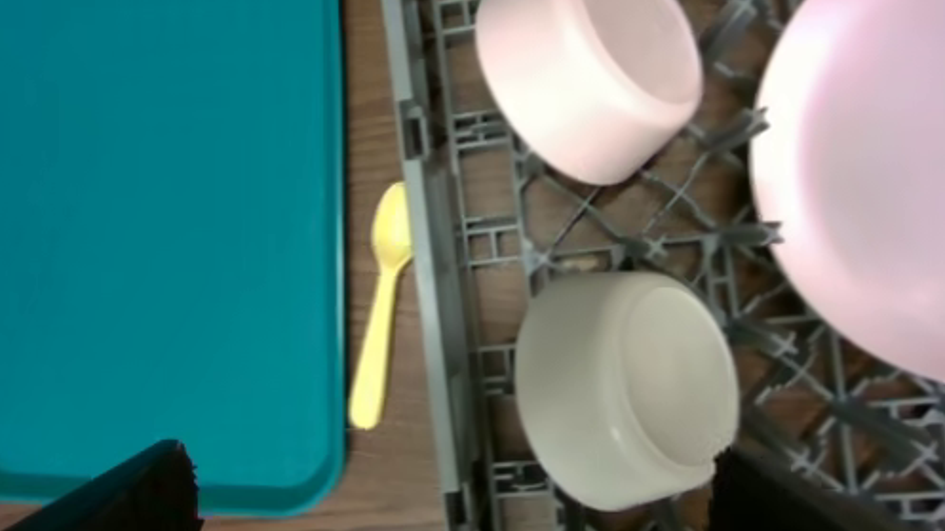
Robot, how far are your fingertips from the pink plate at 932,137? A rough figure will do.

Close to 27 centimetres.

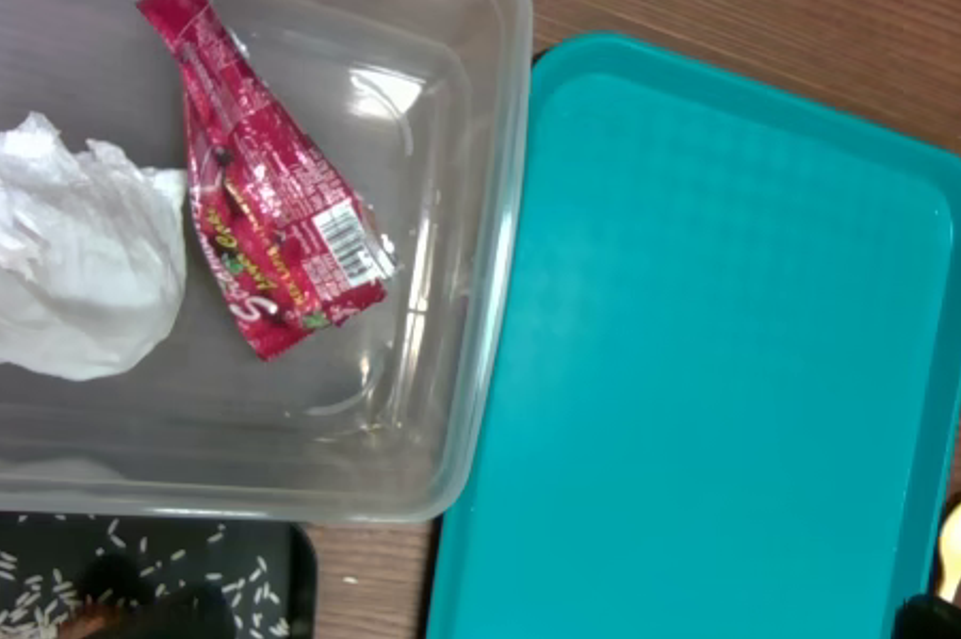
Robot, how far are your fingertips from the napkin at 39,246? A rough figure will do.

Close to 24 centimetres.

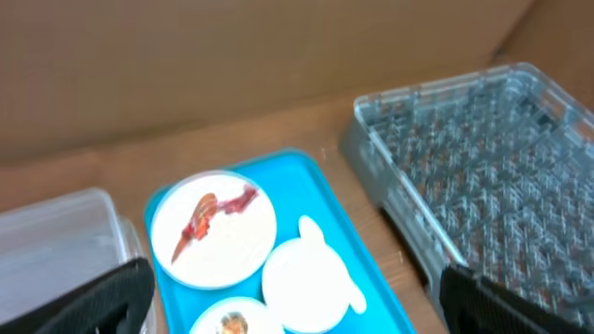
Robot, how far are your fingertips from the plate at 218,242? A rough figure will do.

Close to 38 centimetres.

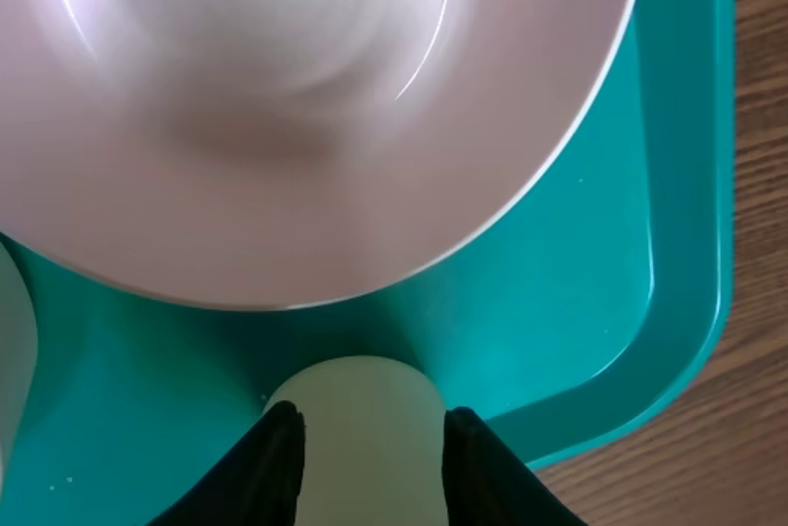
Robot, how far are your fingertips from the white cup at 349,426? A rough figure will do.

Close to 3 centimetres.

